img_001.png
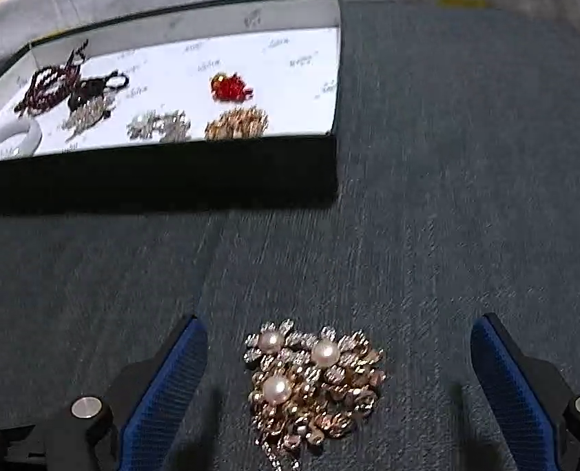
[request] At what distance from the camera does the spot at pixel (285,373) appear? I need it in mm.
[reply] Along the camera's viewing axis, the spot at pixel (285,373) is 135 millimetres out.
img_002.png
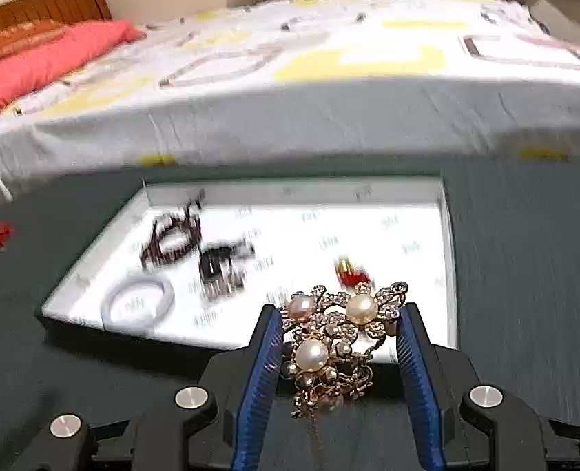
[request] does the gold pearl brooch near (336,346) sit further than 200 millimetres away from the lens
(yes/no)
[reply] no
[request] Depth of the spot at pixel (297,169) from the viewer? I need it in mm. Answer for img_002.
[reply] The spot at pixel (297,169) sits 550 millimetres from the camera.
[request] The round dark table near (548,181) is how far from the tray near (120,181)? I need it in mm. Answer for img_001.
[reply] The actual distance between the tray near (120,181) and the round dark table near (548,181) is close to 222 millimetres.
